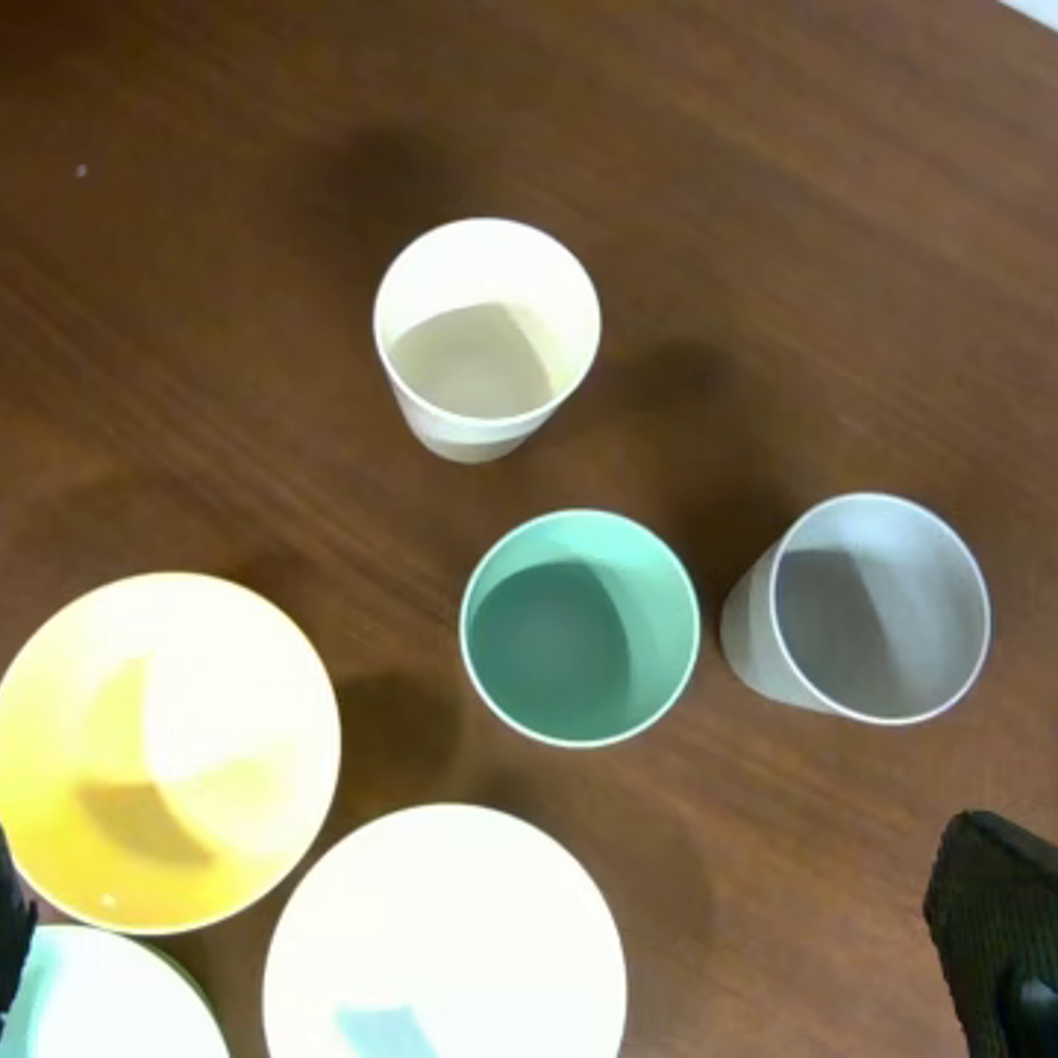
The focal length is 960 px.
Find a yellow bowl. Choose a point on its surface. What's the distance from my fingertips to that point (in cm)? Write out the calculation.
Where the fingertips would meet: pixel (477, 869), depth ≈ 9.5 cm
Yellow bowl: pixel (163, 745), depth ≈ 36.8 cm
Ahead = object depth - fingertip depth = 36.8 - 9.5 = 27.3 cm
Right of the fingertips ≈ -12.4 cm
Down from the fingertips ≈ 4.9 cm
Total distance = sqrt(ahead^2 + right^2 + down^2) = sqrt(27.3^2 + (-12.4)^2 + 4.9^2) = 30.4 cm
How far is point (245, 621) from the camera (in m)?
0.350
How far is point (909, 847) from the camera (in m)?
0.383
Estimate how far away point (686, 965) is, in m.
0.367
